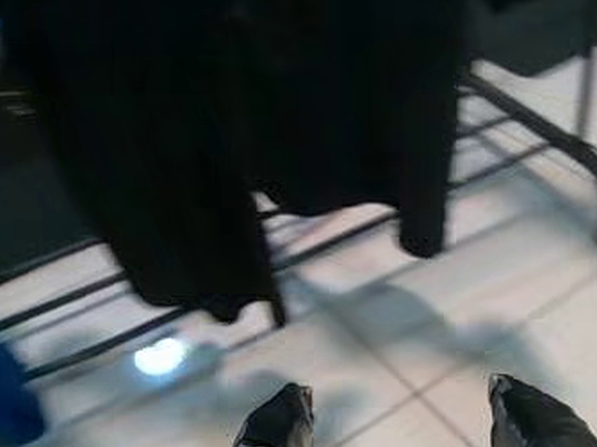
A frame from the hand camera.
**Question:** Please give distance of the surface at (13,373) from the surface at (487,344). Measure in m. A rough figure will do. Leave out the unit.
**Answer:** 0.60

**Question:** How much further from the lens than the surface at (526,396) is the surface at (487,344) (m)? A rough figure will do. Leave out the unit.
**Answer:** 0.86

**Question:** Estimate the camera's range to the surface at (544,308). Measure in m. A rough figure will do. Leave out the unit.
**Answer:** 1.00

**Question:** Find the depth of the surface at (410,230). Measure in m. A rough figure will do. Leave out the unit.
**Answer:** 0.89

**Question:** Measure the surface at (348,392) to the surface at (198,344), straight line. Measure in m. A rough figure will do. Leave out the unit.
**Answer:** 0.23

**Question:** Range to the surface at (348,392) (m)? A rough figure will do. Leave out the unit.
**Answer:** 0.93

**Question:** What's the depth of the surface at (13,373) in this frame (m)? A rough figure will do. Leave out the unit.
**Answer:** 0.86

